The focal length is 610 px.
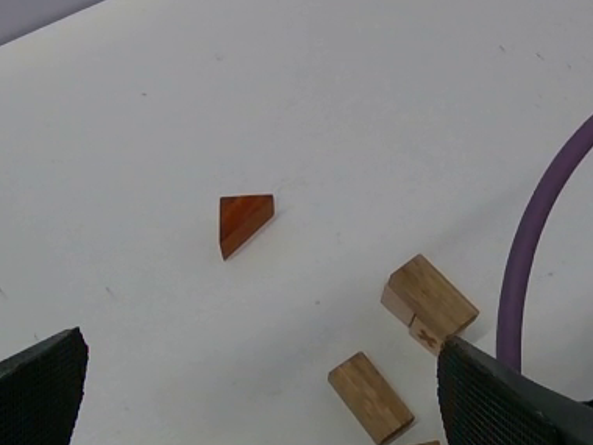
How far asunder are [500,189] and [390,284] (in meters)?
0.155

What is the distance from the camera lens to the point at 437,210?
513mm

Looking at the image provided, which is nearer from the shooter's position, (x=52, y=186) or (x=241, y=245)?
(x=241, y=245)

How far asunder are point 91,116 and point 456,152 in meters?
0.335

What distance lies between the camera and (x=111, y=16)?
2.123 feet

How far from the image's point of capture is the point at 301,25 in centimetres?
63.6

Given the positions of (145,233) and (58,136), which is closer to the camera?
(145,233)

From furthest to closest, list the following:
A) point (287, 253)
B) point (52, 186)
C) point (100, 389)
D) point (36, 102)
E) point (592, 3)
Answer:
point (592, 3) > point (36, 102) > point (52, 186) > point (287, 253) > point (100, 389)

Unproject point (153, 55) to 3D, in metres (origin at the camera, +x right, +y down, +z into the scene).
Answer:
(-0.142, -0.165, 0.615)

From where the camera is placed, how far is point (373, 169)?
53.7 cm

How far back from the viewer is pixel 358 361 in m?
0.427

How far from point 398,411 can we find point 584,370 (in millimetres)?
144

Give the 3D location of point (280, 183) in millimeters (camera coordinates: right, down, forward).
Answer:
(-14, -33, 529)

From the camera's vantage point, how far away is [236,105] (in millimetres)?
578

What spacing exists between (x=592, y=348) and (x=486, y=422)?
388mm

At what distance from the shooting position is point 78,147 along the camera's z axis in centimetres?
55.2

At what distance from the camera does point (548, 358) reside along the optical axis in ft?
1.452

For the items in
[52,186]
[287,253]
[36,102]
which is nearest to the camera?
[287,253]

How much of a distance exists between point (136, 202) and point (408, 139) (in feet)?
0.802

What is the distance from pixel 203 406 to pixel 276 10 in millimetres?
419

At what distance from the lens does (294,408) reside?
0.423 metres

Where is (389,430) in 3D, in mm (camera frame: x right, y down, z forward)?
(62, 139, 400)

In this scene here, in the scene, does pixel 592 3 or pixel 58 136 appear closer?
pixel 58 136
